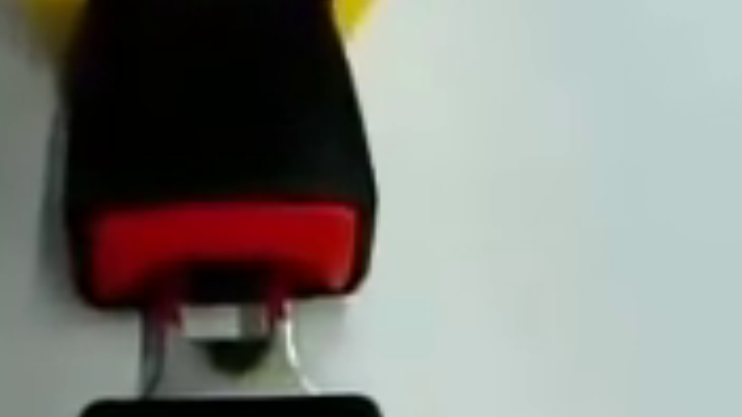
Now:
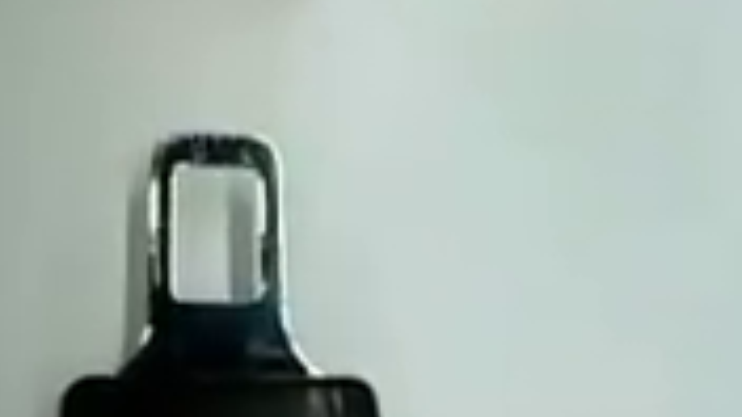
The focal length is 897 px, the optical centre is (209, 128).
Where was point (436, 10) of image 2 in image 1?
[490, 361]
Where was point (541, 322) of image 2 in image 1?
out of view
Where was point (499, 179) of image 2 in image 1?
out of view
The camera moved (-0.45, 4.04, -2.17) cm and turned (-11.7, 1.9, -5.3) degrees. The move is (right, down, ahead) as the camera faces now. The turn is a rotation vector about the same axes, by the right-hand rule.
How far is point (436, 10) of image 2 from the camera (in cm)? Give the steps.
Same point in image 1: (490, 361)
Lens distortion: too large to triangulate
Estimated depth ~ 18.7 cm
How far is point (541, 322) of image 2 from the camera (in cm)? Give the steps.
Same point in image 1: out of view, so can't triangulate
Estimated depth ~ 16.0 cm
